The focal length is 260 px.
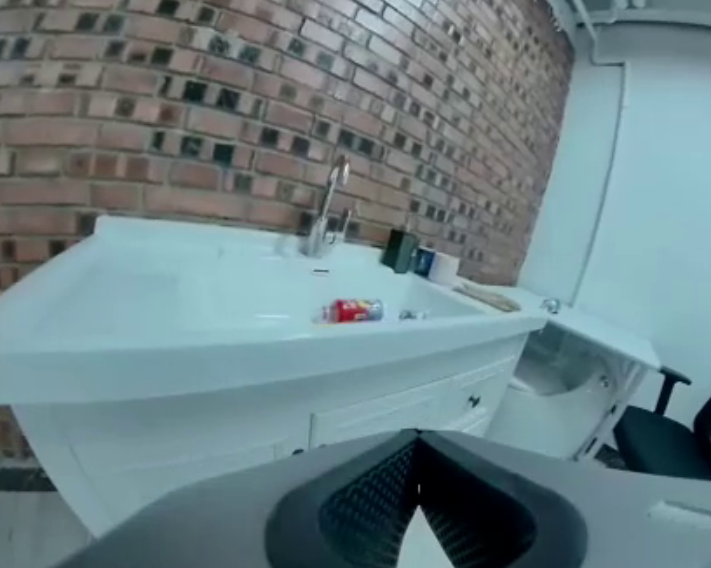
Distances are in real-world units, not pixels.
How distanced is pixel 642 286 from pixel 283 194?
162.9 cm

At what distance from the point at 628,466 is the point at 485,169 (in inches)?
50.81

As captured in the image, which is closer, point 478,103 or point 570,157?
point 478,103

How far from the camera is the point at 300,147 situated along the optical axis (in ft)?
2.17

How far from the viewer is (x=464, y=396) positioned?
547 millimetres

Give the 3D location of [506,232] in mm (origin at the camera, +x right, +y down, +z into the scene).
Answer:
(792, -294, 1244)

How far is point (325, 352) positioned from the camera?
0.26 metres

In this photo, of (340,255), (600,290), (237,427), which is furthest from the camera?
(600,290)

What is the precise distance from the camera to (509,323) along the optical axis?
18.39 inches

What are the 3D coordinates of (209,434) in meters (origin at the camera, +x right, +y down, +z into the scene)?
(-0.174, 0.165, 0.267)

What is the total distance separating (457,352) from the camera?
46.0 cm

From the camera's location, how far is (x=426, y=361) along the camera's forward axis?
0.42 m

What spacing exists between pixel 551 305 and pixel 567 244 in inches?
25.06

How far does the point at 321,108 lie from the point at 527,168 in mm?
1138

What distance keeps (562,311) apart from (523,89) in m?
1.12

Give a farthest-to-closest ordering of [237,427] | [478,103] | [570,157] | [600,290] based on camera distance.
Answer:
1. [570,157]
2. [600,290]
3. [478,103]
4. [237,427]

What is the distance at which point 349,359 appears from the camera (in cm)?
27.8

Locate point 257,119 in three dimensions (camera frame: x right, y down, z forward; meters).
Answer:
(-0.247, -0.389, 0.587)

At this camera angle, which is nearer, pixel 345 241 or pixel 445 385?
pixel 445 385

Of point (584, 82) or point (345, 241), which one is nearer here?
point (345, 241)

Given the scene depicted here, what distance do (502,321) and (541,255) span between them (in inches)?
49.41

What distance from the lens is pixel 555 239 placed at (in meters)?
1.27

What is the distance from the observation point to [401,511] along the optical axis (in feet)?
0.27
